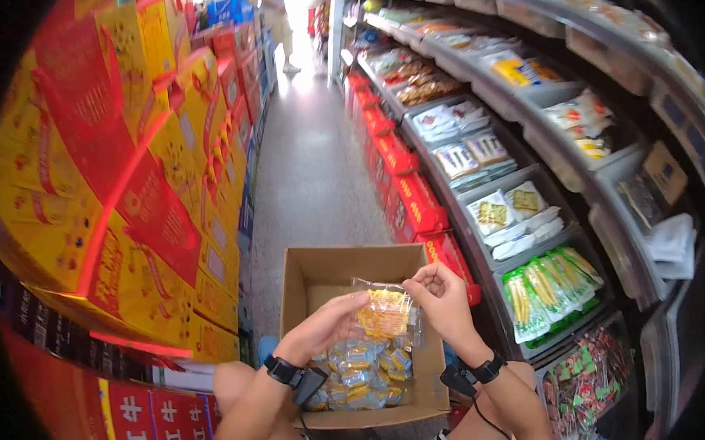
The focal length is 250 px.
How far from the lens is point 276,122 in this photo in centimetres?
184.9

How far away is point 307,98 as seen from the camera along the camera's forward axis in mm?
2293

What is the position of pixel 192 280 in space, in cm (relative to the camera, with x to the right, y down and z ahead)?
(-37.0, 13.8, 46.7)

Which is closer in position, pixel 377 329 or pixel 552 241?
pixel 377 329

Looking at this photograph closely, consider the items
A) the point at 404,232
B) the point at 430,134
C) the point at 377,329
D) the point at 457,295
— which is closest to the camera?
the point at 457,295

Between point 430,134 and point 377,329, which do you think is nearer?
point 377,329

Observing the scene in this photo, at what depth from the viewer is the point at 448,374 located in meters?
0.297

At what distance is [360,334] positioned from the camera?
0.370m

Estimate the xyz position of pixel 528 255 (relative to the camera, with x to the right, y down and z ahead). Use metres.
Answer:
(0.442, 0.089, 0.497)

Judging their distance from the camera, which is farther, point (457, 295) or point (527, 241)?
point (527, 241)

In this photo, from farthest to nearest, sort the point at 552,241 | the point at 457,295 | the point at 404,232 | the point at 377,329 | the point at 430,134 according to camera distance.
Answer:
the point at 404,232
the point at 430,134
the point at 552,241
the point at 377,329
the point at 457,295

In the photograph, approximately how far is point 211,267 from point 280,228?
0.574 m

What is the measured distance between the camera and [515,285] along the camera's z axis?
18.72 inches

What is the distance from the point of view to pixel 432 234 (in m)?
0.790

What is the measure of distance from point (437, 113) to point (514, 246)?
0.591 meters

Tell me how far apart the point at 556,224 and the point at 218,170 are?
41.44 inches

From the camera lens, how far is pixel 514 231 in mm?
537

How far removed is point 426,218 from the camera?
82.8 centimetres

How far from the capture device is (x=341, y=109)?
193.8cm

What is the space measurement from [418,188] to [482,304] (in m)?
0.490

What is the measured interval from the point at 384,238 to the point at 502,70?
883mm

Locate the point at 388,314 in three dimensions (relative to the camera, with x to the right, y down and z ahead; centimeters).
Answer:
(5.3, 14.3, 34.7)

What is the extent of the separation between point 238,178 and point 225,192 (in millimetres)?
185
